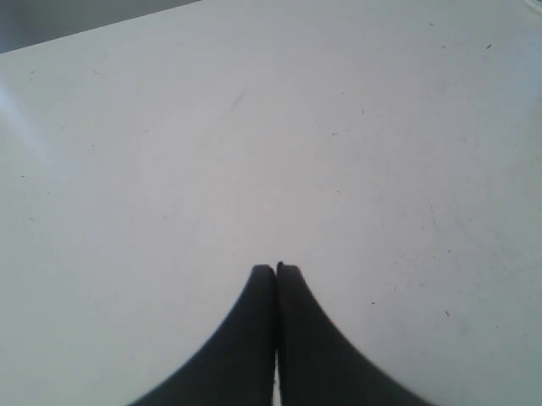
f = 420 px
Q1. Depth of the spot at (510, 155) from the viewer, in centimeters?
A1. Approx. 30.4 cm.

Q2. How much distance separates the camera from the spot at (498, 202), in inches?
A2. Approx. 10.8 in.

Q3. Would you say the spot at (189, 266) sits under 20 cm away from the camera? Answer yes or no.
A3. No.

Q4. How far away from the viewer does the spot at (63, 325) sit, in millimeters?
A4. Approx. 265 mm.

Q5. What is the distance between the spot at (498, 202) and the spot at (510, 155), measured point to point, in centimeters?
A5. Approx. 5.0 cm.

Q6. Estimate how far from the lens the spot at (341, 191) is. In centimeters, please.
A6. Approx. 30.8 cm.

